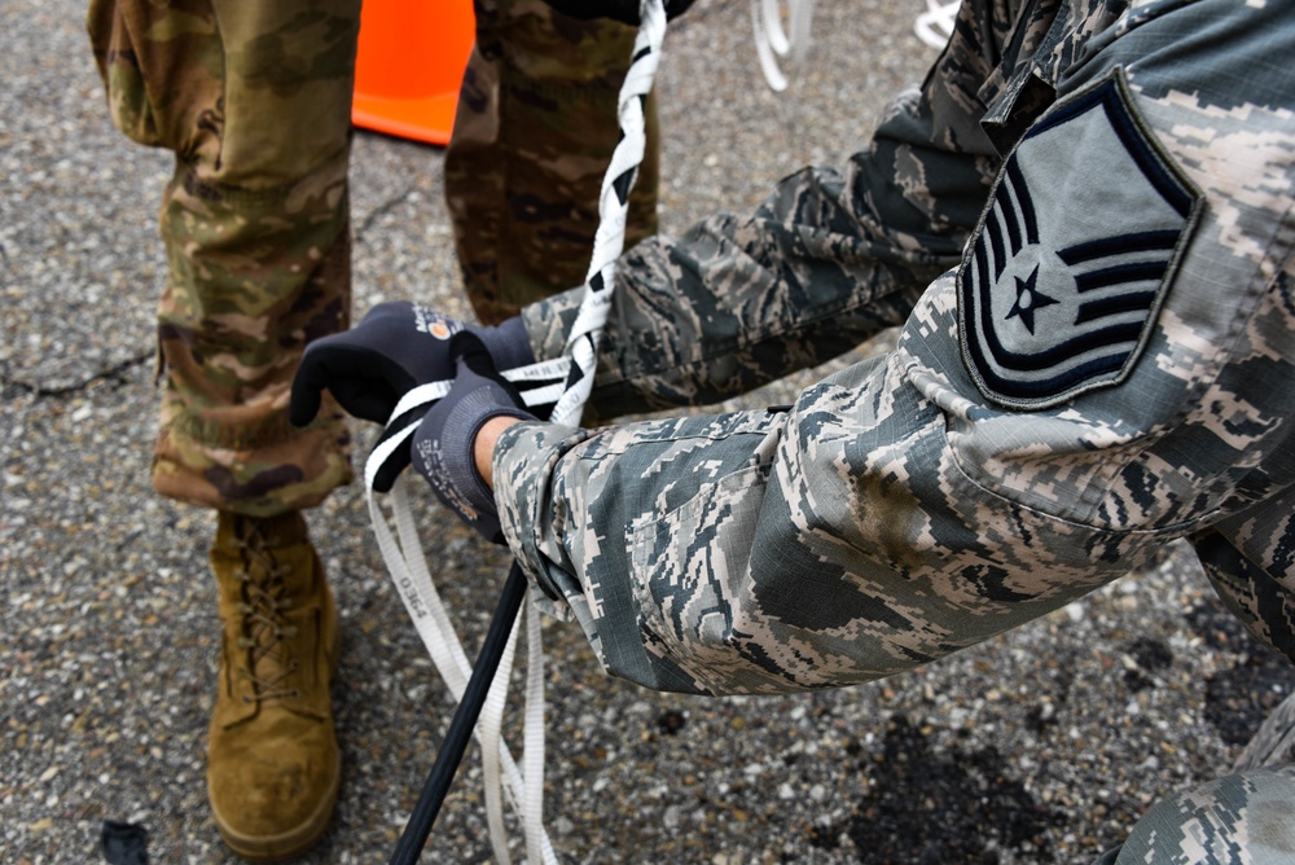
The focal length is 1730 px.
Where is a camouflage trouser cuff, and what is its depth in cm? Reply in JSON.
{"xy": [254, 469], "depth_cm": 121.1}
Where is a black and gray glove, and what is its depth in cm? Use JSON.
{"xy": [393, 368], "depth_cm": 107.9}
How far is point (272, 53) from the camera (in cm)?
109.5
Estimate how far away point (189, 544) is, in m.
1.36
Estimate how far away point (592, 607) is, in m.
0.93
